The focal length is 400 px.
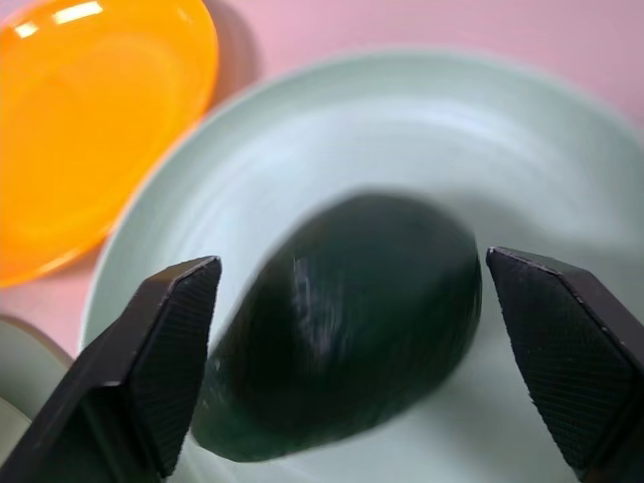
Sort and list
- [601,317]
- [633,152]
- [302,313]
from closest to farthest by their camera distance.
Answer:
1. [601,317]
2. [302,313]
3. [633,152]

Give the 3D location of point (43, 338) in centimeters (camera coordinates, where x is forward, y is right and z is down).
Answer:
(17.5, -12.1, 4.3)

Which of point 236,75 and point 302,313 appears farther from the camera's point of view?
point 236,75

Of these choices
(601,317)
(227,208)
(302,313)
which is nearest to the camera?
(601,317)

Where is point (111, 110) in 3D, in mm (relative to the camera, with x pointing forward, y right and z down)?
(228, -119, -76)

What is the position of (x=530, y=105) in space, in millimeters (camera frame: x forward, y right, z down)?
(145, 79, -50)

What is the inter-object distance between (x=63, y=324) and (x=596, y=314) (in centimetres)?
19.5

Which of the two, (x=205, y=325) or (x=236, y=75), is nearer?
(x=205, y=325)

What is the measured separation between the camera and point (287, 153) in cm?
17.2

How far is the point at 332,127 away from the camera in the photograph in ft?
0.560

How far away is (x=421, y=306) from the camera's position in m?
0.091

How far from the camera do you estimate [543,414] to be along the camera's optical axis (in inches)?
3.13

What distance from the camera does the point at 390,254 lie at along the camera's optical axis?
96 millimetres

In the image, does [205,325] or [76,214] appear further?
[76,214]

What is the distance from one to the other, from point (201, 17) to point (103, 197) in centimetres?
10.8

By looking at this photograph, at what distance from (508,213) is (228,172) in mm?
113

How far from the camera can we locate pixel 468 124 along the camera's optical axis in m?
0.155

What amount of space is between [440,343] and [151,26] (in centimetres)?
25.1

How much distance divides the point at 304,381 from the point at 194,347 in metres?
0.024

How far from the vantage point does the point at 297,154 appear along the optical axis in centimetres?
17.1

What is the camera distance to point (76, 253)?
0.176m

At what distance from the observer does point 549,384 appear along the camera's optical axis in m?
0.077

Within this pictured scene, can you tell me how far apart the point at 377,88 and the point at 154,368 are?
14.6 cm
